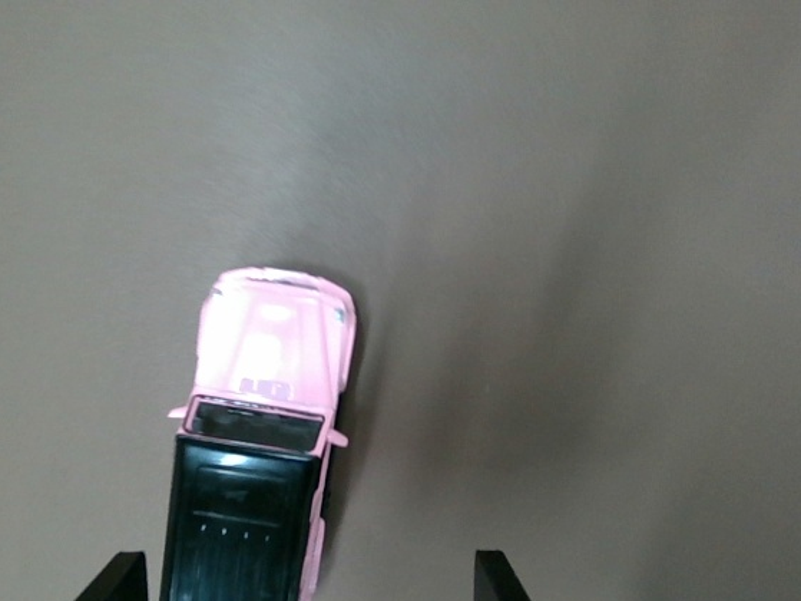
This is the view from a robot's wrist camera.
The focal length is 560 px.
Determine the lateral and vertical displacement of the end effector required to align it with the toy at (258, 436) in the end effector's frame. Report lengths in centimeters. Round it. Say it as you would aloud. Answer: Two centimetres to the left / four centimetres up.
